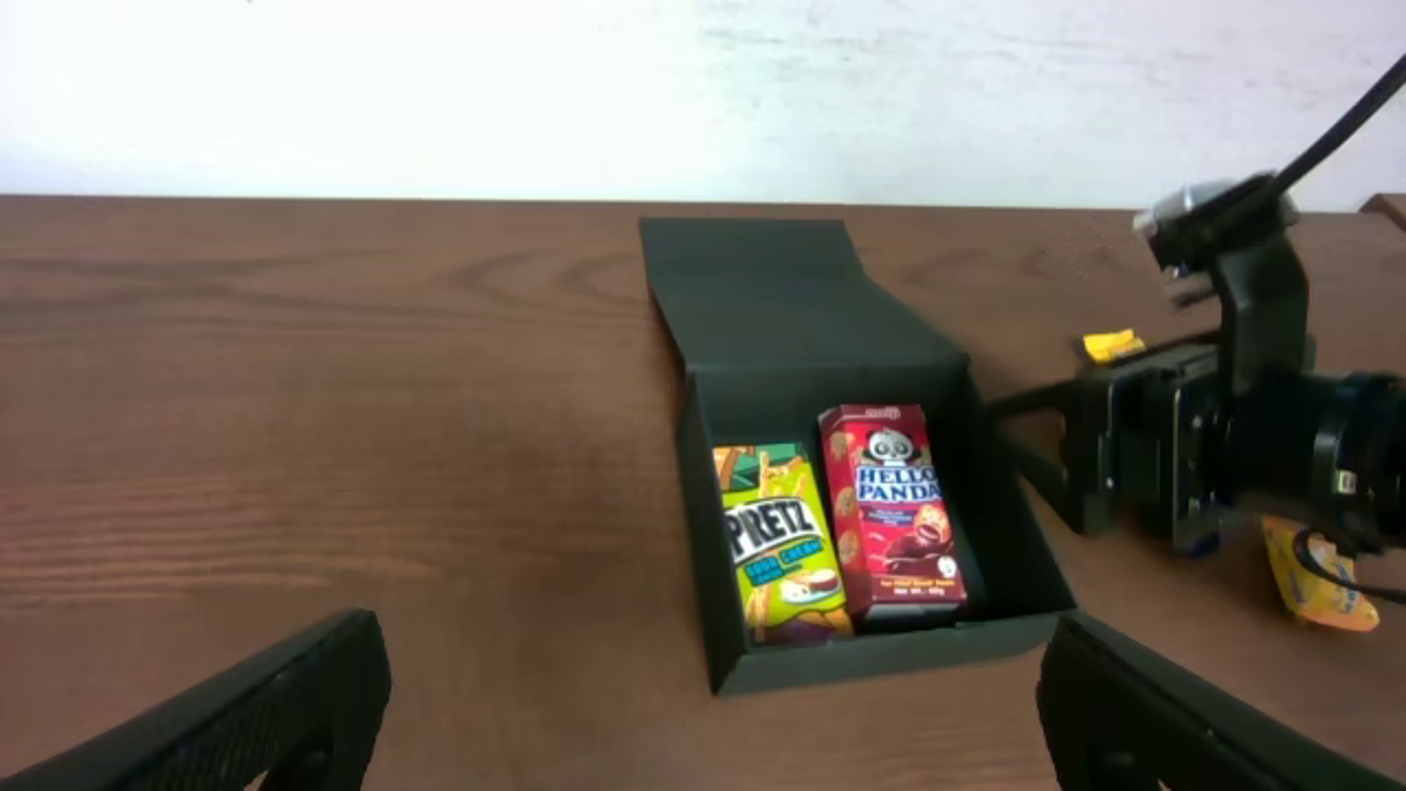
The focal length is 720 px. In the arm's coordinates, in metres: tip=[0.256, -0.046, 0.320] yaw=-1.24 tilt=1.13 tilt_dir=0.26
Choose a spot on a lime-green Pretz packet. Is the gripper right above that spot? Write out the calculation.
Lime-green Pretz packet: at (774, 517)
Going straight down, the gripper lands: below the picture
Gap right in the picture ≈ 0.090 m
Gap up in the picture ≈ 0.188 m
Picture right, in the arm's axes = (cos(yaw), sin(yaw)) = (cos(-1.24), sin(-1.24)) = (0.325, -0.946)
Picture up, in the arm's axes = (-sin(yaw), cos(yaw)) = (0.946, 0.325)
Move = gap right × picture right + gap up × picture up = 0.090 × (0.325, -0.946) + 0.188 × (0.946, 0.325) = (0.207, -0.024) m
Goal = tip + move = (0.256, -0.046) + (0.207, -0.024) = (0.463, -0.070) m
Distance to move = √(0.207² + (-0.024)²) = 0.208 m
Lined up (within 0.02 m)? 0.208 ≥ 0.02, so no
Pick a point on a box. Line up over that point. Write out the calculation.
Box: at (798, 341)
Going straight down, the gripper lands: below the picture
Gap right in the picture ≈ 0.108 m
Gap up in the picture ≈ 0.316 m
Picture right, in the arm's axes = (cos(yaw), sin(yaw)) = (cos(-1.24), sin(-1.24)) = (0.325, -0.946)
Picture up, in the arm's axes = (-sin(yaw), cos(yaw)) = (0.946, 0.325)
Move = gap right × picture right + gap up × picture up = 0.108 × (0.325, -0.946) + 0.316 × (0.946, 0.325) = (0.334, 0.001) m
Goal = tip + move = (0.256, -0.046) + (0.334, 0.001) = (0.590, -0.045) m
Distance to move = √(0.334² + 0.001²) = 0.334 m
Already lined up (within 0.02 m)? 0.334 ≥ 0.02, so no
